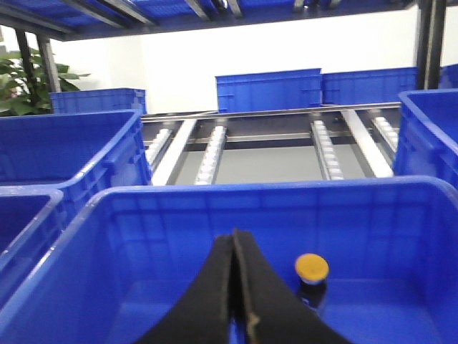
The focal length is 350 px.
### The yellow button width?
I'd estimate 0.039 meters.

